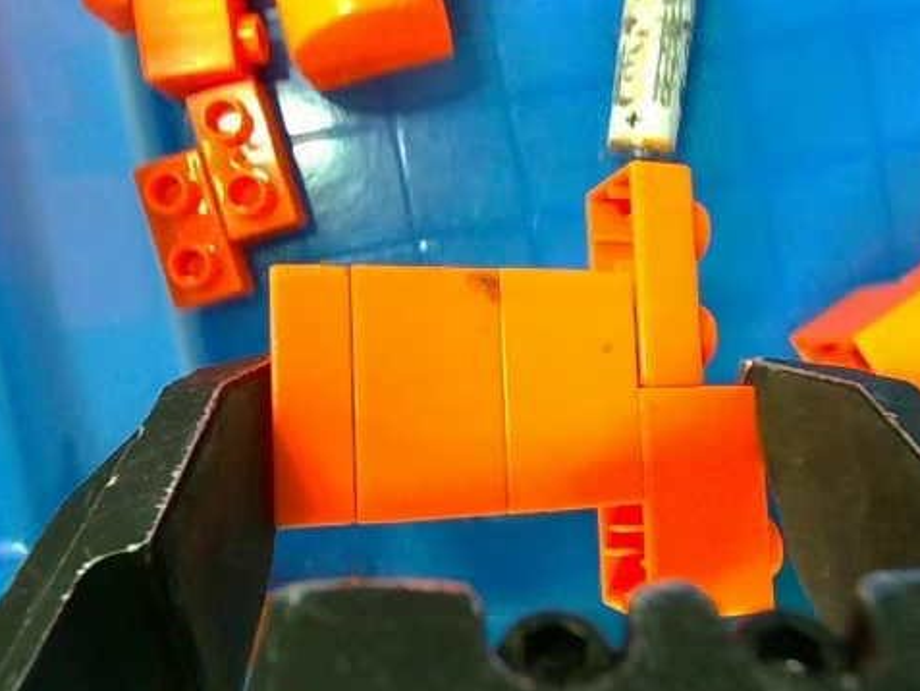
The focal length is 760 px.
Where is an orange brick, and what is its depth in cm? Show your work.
Position in the image: (309, 296)
Endpoints: (310, 265), (314, 523)
Span in the image = sqrt((314 - 310)**2 + (523 - 265)**2) = 258 px
True span ~ 3.1 cm
Distance from the camera = focal length * true span / span in the image = 760 * 3.1 / 258 = 9.1 cm
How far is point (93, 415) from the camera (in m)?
0.12
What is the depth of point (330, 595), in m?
0.05
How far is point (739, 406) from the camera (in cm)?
9.9
